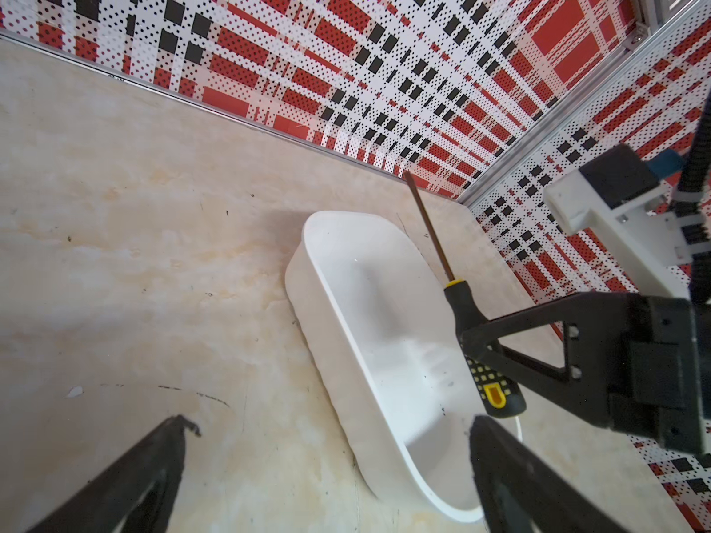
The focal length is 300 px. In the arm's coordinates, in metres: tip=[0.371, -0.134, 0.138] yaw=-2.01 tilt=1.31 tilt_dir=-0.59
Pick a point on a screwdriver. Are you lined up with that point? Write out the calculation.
Screwdriver: pixel (501, 393)
Where the gripper would land, going straight down: (218, 507)
Offset right in the picture ~ 0.152 m
Offset up in the picture ~ 0.056 m
Picture right, in the arm's axes = (cos(yaw), sin(yaw)) = (cos(-2.01), sin(-2.01)) = (-0.425, -0.905)
Picture up, in the arm's axes = (-sin(yaw), cos(yaw)) = (0.905, -0.425)
Move = offset right * picture right + offset up * picture up = 0.152 * (-0.425, -0.905) + 0.056 * (0.905, -0.425) = (-0.014, -0.161) m
Goal = tip + move = (0.371, -0.134) + (-0.014, -0.161) = (0.357, -0.295) m
Length of the move = sqrt((-0.014)**2 + (-0.161)**2) = 0.162 m
Lined up (within 0.02 m)? 0.162 >= 0.02, so no
